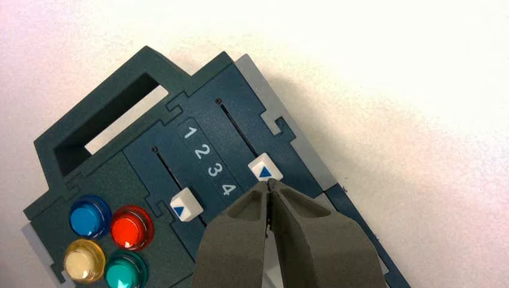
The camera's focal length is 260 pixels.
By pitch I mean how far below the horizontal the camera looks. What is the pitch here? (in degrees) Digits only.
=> 81
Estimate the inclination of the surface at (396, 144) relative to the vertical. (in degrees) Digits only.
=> 90
